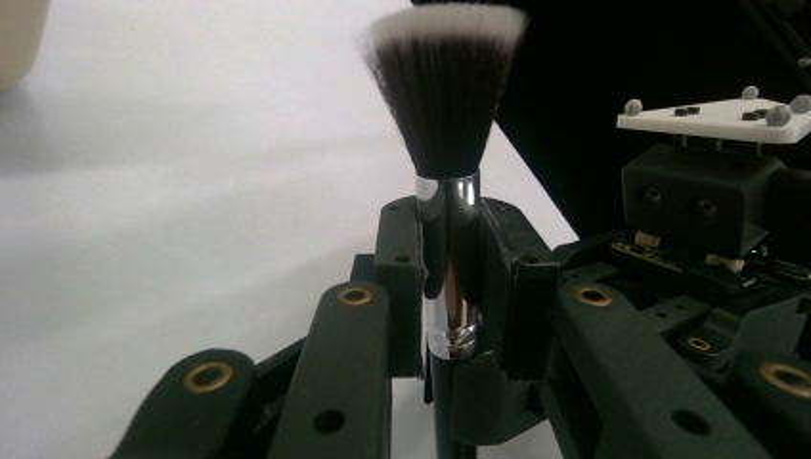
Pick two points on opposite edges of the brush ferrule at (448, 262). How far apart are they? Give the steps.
True span ≈ 4.2 cm
Edges: (448, 178), (448, 358)
Span in pixels = 358 - 178 = 180 px
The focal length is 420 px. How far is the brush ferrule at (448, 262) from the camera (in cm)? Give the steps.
Distance = focal length · true span / span in pixels = 420 · 4.2 / 180 = 9.8 cm
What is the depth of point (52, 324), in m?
0.123
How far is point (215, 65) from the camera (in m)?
0.222
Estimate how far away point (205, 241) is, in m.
0.169
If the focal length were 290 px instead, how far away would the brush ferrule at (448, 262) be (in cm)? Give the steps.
Distance = focal length · true span / span in pixels = 290 · 4.2 / 180 = 6.8 cm
